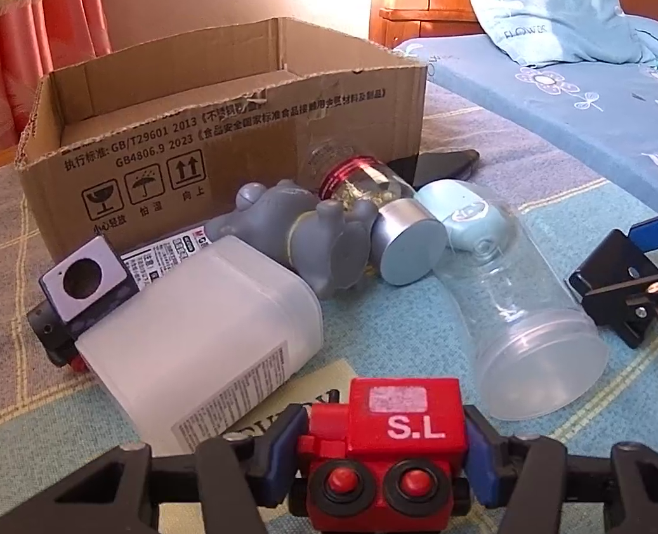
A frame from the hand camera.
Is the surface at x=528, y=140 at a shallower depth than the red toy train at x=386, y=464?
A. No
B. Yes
A
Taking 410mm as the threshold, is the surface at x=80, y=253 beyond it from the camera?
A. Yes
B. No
B
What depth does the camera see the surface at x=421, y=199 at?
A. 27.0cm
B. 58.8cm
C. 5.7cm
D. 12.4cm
A
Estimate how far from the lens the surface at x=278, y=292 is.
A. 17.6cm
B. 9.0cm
A
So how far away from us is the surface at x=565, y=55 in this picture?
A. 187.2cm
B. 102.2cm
B
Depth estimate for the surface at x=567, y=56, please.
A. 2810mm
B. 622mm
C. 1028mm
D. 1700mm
C
